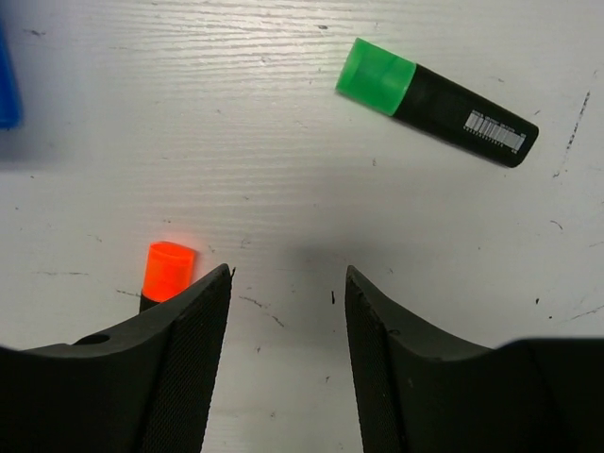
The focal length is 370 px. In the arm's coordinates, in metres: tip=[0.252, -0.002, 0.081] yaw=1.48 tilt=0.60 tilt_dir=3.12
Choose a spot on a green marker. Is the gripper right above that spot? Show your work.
Green marker: at (382, 80)
Spot straight below the gripper: (298, 225)
Error right in the picture ≈ 0.042 m
Error up in the picture ≈ 0.078 m
Picture right, in the arm's axes = (cos(yaw), sin(yaw)) = (cos(1.48), sin(1.48)) = (0.091, 0.996)
Picture up, in the arm's axes = (-sin(yaw), cos(yaw)) = (-0.996, 0.091)
Move = error right × picture right + error up × picture up = 0.042 × (0.091, 0.996) + 0.078 × (-0.996, 0.091) = (-0.074, 0.049) m
Target = tip + move = (0.252, -0.002) + (-0.074, 0.049) = (0.178, 0.047) m
Distance to move = √((-0.074)² + 0.049²) = 0.089 m
Lined up (within 0.02 m)? 0.089 ≥ 0.02, so no
